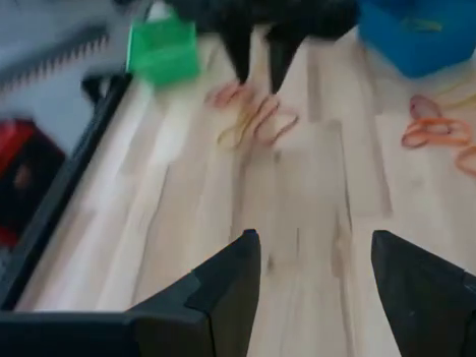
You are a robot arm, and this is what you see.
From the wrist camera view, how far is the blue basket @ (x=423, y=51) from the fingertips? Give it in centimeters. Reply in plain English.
The Euclidean distance from the gripper fingertips to the blue basket @ (x=423, y=51) is 40 cm.
